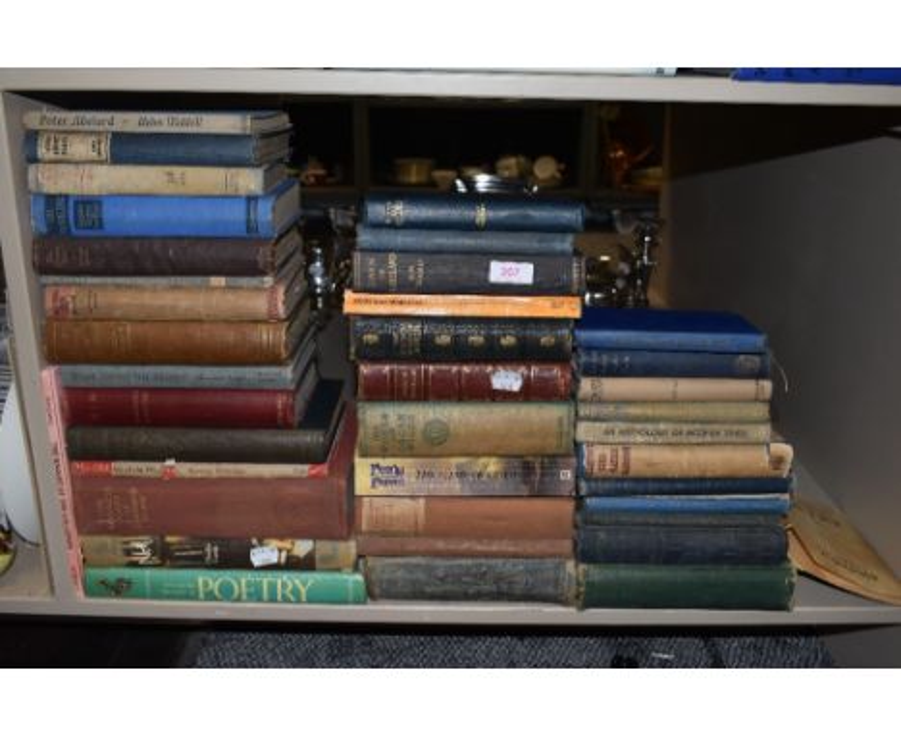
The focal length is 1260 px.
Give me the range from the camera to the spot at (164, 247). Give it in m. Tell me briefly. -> I'd estimate 0.999m.
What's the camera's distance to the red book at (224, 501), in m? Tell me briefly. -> Around 1.044m.
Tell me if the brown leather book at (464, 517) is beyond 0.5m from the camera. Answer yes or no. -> yes
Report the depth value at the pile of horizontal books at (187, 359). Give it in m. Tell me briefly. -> Roughly 1.016m.
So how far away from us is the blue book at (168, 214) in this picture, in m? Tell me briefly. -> It's 0.997m away.
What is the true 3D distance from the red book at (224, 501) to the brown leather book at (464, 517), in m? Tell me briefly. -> The distance is about 0.200m.
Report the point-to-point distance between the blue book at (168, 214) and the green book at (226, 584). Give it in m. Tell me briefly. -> 0.311m or so.
